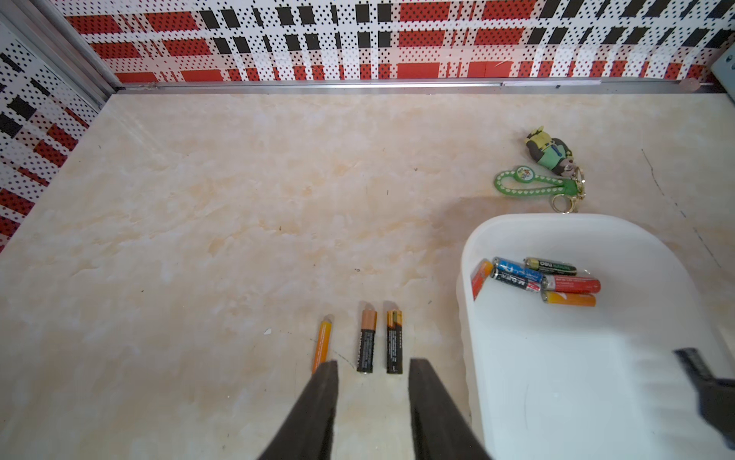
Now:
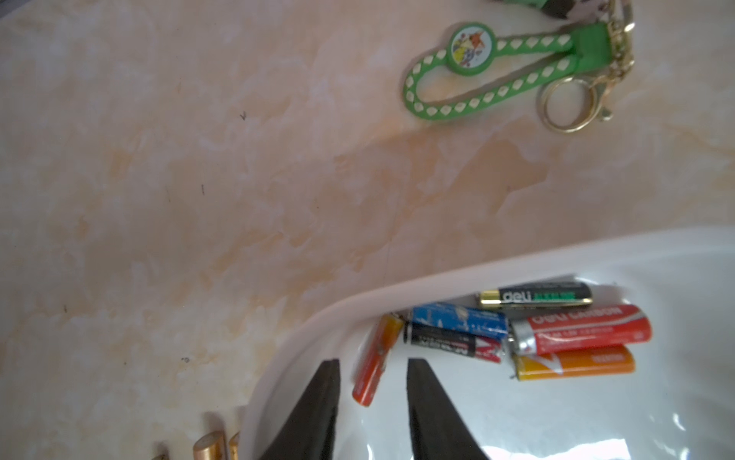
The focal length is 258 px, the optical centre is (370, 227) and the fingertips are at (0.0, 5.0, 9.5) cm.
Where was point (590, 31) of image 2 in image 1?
[569, 181]
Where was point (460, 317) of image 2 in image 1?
[521, 267]
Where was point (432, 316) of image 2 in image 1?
[508, 264]
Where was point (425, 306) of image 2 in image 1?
[505, 260]
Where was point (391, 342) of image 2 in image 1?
[488, 274]
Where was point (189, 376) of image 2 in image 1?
[357, 279]
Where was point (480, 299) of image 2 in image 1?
[529, 263]
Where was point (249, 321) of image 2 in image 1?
[402, 257]
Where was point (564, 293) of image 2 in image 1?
[565, 267]
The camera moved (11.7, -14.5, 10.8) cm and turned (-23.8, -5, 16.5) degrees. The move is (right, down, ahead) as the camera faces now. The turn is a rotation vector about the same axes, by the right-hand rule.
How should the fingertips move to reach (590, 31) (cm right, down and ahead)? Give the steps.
Match in image 1: (569, 181)
Lens distortion: small
Corrected for the turn = (569, 181) rotated by (23.8, 5, -16.5) degrees = (620, -42)
Disparity in y = -42 − 31 = -73 px
Pixels from centre = -42 − 227 = -269 px
Depth = (focal length × move down − pixels from centre × move ahead) ÷ disparity = (258 × (-14.5) − (-269) × 10.8) ÷ (-73) = (-3741 − (-2905.2)) ÷ (-73) = -835.8 ÷ (-73) = 11.4 cm
Right of the camera ≈ 9.7 cm
Down from the camera ≈ -8.1 cm
Offset = (right, down, depth) − fingertips = (9.7, -8.1, 11.4) − (0.0, 5.0, 9.5) = (9.7, -13.1, 1.9) cm
Is that point where the fingertips would close? no
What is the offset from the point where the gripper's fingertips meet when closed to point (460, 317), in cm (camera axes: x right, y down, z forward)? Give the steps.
Match in image 1: (521, 267)
Lens distortion: small
Corrected for the turn = (521, 267) rotated by (23.8, 5, -16.5) degrees = (553, 104)
Disparity in y = 104 − 317 = -213 px
Pixels from centre = 104 − 227 = -123 px
Depth = (focal length × move down − pixels from centre × move ahead) ÷ disparity = (258 × (-14.5) − (-123) × 10.8) ÷ (-213) = (-3741 − (-1328.4)) ÷ (-213) = -2412.6 ÷ (-213) = 11.3 cm
Right of the camera ≈ 3.9 cm
Down from the camera ≈ 3.7 cm
Offset = (right, down, depth) − fingertips = (3.9, 3.7, 11.3) − (0.0, 5.0, 9.5) = (3.9, -1.3, 1.8) cm
Is that point where the fingertips would close? no
